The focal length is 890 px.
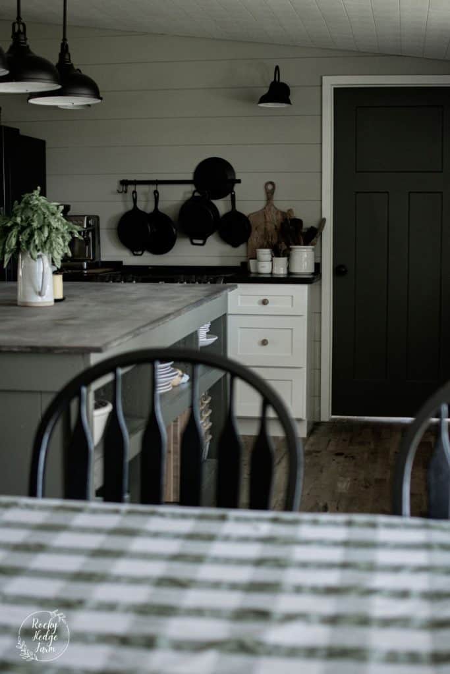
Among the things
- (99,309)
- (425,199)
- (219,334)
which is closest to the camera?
(99,309)

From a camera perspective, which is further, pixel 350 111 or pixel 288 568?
pixel 350 111

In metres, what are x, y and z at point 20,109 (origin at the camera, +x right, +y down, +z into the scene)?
(-1.30, -1.44, 5.62)

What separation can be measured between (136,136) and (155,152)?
6.2 inches

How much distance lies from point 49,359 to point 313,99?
11.5ft

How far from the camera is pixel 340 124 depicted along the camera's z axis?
207 inches

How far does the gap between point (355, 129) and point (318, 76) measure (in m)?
0.38

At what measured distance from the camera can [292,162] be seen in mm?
5332

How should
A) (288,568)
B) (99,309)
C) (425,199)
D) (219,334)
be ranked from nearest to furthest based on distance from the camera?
(288,568) < (99,309) < (219,334) < (425,199)

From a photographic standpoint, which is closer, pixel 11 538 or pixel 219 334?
pixel 11 538

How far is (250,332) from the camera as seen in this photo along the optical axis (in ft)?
16.6

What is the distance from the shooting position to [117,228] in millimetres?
5617

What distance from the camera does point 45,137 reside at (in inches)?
221

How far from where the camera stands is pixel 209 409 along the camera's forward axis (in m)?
4.08

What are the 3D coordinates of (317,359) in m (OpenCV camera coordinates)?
(0.56, 0.13, 5.40)

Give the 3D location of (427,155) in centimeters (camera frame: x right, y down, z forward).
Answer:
(118, -106, 520)

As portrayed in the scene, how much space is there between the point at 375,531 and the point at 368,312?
425cm

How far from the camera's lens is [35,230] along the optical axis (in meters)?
3.00

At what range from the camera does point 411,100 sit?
5.18 metres

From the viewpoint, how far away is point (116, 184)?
5.59 meters

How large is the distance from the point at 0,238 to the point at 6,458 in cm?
102

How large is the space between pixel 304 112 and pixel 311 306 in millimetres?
1152
